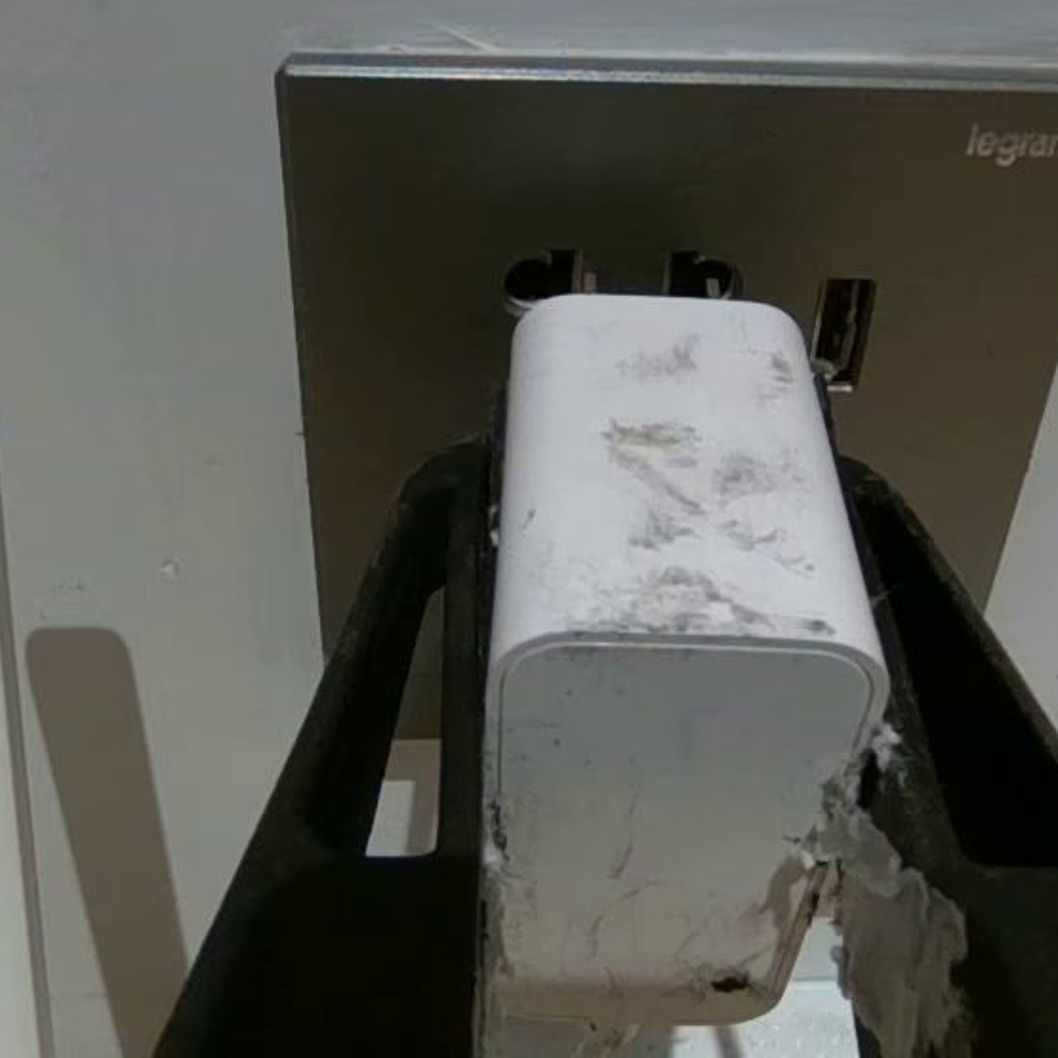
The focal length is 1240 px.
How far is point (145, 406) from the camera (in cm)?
14.5
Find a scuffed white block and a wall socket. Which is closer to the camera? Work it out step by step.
Scuffed white block: pixel (685, 660), depth: about 9.3 cm
Wall socket: pixel (854, 187), depth: about 12.6 cm
Comparison: 9.3 < 12.6
Answer: scuffed white block
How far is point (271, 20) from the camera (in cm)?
12.4
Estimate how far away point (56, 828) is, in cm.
17.8
